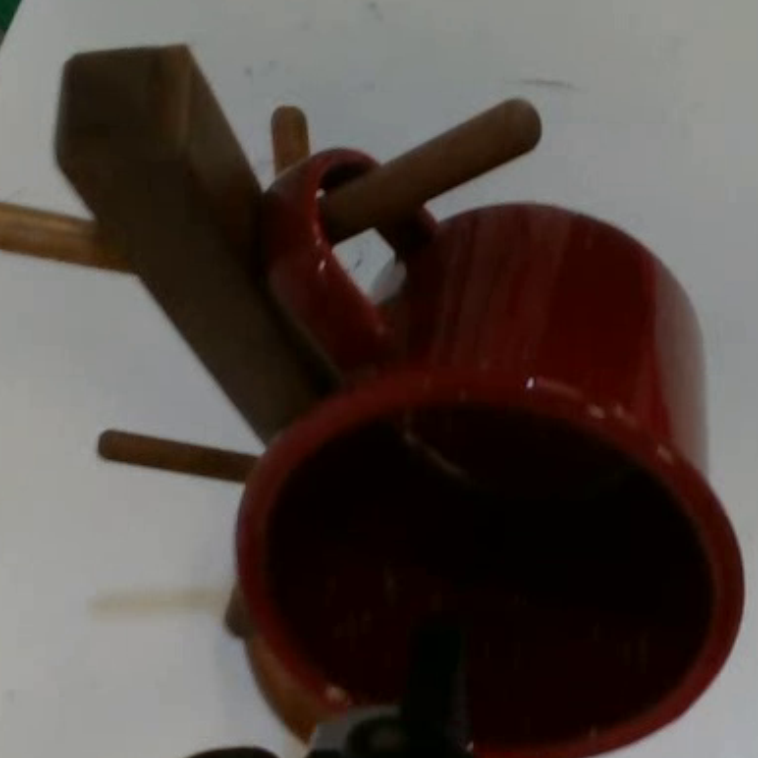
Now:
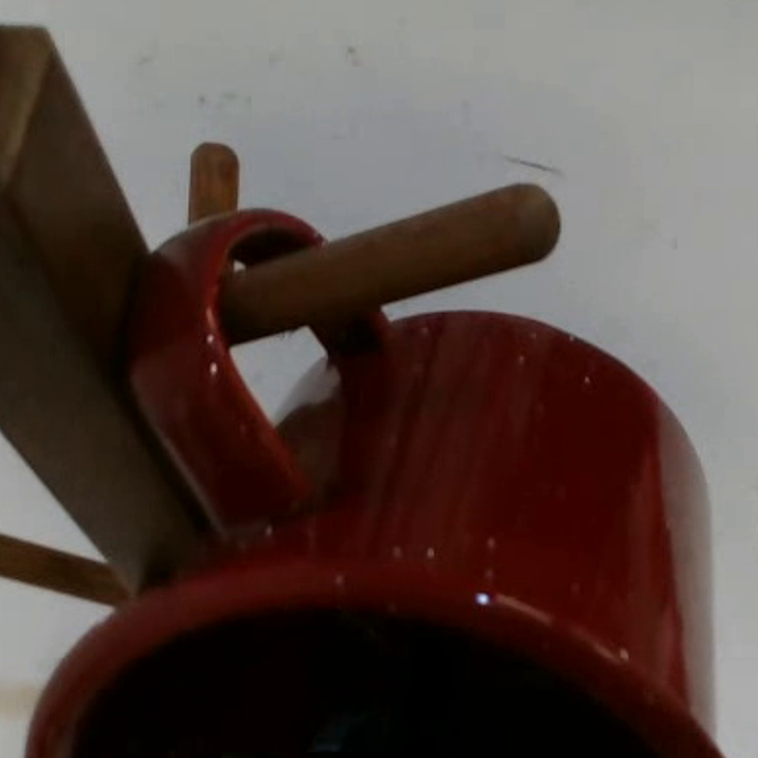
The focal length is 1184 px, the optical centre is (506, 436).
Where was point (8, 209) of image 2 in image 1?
[184, 169]
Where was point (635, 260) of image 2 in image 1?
[648, 156]
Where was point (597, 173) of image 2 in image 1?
[605, 83]
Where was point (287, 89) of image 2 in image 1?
[320, 49]
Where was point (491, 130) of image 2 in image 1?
[505, 58]
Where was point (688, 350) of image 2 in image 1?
[704, 229]
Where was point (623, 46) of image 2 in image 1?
out of view
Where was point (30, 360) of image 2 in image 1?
[199, 275]
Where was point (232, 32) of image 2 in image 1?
[264, 5]
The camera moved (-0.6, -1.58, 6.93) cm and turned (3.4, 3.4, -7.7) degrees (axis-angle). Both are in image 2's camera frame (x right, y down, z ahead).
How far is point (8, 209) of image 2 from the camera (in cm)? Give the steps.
In image 1: (184, 169)
Lens distortion: small
Without the rotation = (184, 169) rotated by (-3.4, -3.4, 7.7) degrees = (147, 192)
Parallax in x = 147 - 8 = 139 px
Pixels from centre = 147 - 506 = -359 px
Depth = (focal length * move right - pixels from centre * move ahead) / parallax = (1184 * (-0.6) - (-359) * 6.93) / 139 = (-710.4 - (-2487.87)) / 139 = 1777.47 / 139 = 12.8 cm
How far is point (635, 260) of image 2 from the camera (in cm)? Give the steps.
In image 1: (648, 156)
Lens distortion: small
Without the rotation = (648, 156) rotated by (-3.4, -3.4, 7.7) degrees = (607, 247)
Parallax in x = 607 - 635 = -28 px
Pixels from centre = 607 - 506 = 101 px
Depth = (focal length * move right - pixels from centre * move ahead) / parallax = (1184 * (-0.6) - 101 * 6.93) / (-28) = (-710.4 - 699.93) / (-28) = -1410.33 / (-28) = 50.4 cm
